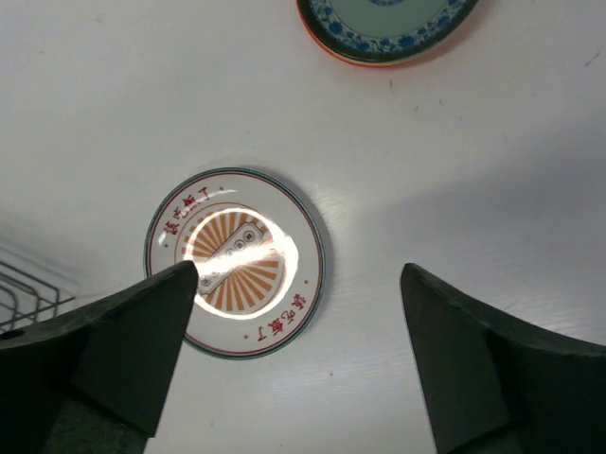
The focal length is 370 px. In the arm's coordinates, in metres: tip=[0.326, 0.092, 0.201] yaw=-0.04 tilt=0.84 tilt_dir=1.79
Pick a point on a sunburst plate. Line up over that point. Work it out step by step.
Sunburst plate: at (237, 260)
Spot straight below the gripper: (365, 231)
Gap right in the image ≈ -0.122 m
Gap up in the image ≈ -0.030 m
Image right, in the arm's axes = (cos(yaw), sin(yaw)) = (cos(-0.04), sin(-0.04)) = (0.999, -0.040)
Image up, in the arm's axes = (-sin(yaw), cos(yaw)) = (0.040, 0.999)
Move = gap right · image right + gap up · image up = -0.122 · (0.999, -0.040) + (-0.030) · (0.040, 0.999) = (-0.123, -0.025) m
Target = tip + move = (0.326, 0.092) + (-0.123, -0.025) = (0.203, 0.067) m
Distance to move = √((-0.123)² + (-0.025)²) = 0.126 m
Lined up before the move (within 0.02 m)? 0.126 ≥ 0.02, so no
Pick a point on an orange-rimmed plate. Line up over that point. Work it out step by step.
Orange-rimmed plate: at (383, 24)
Spot straight below the gripper: (365, 231)
Gap right in the image ≈ 0.016 m
Gap up in the image ≈ 0.170 m
Image right, in the arm's axes = (cos(yaw), sin(yaw)) = (cos(-0.04), sin(-0.04)) = (0.999, -0.040)
Image up, in the arm's axes = (-sin(yaw), cos(yaw)) = (0.040, 0.999)
Move = gap right · image right + gap up · image up = 0.016 · (0.999, -0.040) + 0.170 · (0.040, 0.999) = (0.023, 0.169) m
Target = tip + move = (0.326, 0.092) + (0.023, 0.169) = (0.349, 0.261) m
Distance to move = √(0.023² + 0.169²) = 0.171 m
Lined up before the move (within 0.02 m)? 0.171 ≥ 0.02, so no
